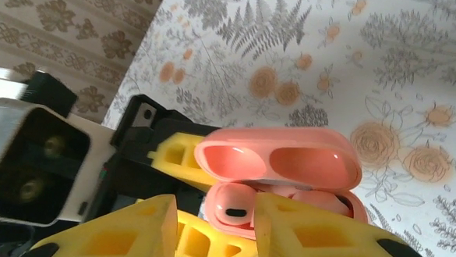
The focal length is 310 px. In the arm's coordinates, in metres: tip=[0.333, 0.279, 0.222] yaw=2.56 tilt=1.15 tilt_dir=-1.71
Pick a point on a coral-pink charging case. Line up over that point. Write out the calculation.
Coral-pink charging case: pixel (298, 158)
Going straight down, the gripper lands at: (250, 213)
Error right in the picture ≈ 0.020 m
Error up in the picture ≈ 0.015 m
Picture right, in the arm's axes = (cos(yaw), sin(yaw)) = (cos(2.56), sin(2.56)) = (-0.836, 0.549)
Picture up, in the arm's axes = (-sin(yaw), cos(yaw)) = (-0.549, -0.836)
Move = error right × picture right + error up × picture up = 0.020 × (-0.836, 0.549) + 0.015 × (-0.549, -0.836) = (-0.025, -0.002) m
Goal = tip + move = (0.333, 0.279) + (-0.025, -0.002) = (0.308, 0.277) m
Length of the move = √((-0.025)² + (-0.002)²) = 0.025 m
Already lined up (within 0.02 m)? 0.025 ≥ 0.02, so no
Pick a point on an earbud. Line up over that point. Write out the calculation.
Earbud: pixel (235, 198)
Going straight down, the gripper lands at: (250, 213)
Error right in the picture ≈ -0.005 m
Error up in the picture ≈ 0.005 m
Picture right, in the arm's axes = (cos(yaw), sin(yaw)) = (cos(2.56), sin(2.56)) = (-0.836, 0.549)
Picture up, in the arm's axes = (-sin(yaw), cos(yaw)) = (-0.549, -0.836)
Move = error right × picture right + error up × picture up = -0.005 × (-0.836, 0.549) + 0.005 × (-0.549, -0.836) = (0.001, -0.007) m
Goal = tip + move = (0.333, 0.279) + (0.001, -0.007) = (0.334, 0.272) m
Length of the move = √(0.001² + (-0.007)²) = 0.007 m
Already lined up (within 0.02 m)? 0.007 < 0.02, so yes
